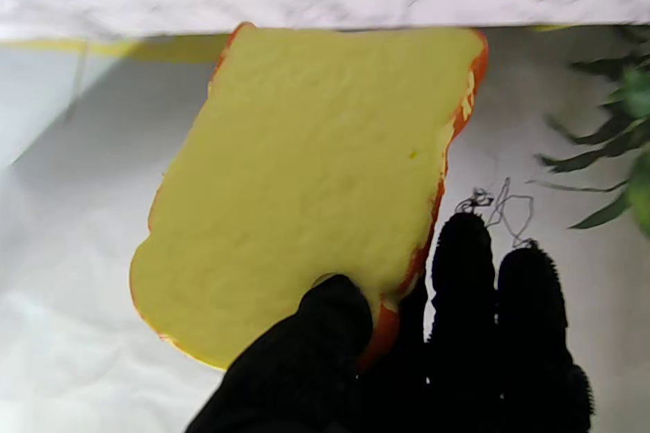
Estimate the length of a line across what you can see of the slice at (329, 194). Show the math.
Actual size ≈ 8.6 cm
Edges: (181, 150), (433, 225)
Size in pixels = √((433 - 181)² + (225 - 150)²) = 263 px
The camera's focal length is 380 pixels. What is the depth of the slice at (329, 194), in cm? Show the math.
Distance = focal length · actual size / size in pixels = 380 · 8.6 / 263 = 12.4 cm
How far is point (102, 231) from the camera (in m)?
0.657
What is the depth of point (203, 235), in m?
0.122
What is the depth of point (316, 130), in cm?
11.9
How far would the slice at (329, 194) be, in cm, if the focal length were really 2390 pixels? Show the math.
Distance = focal length · actual size / size in pixels = 2390 · 8.6 / 263 = 78.2 cm
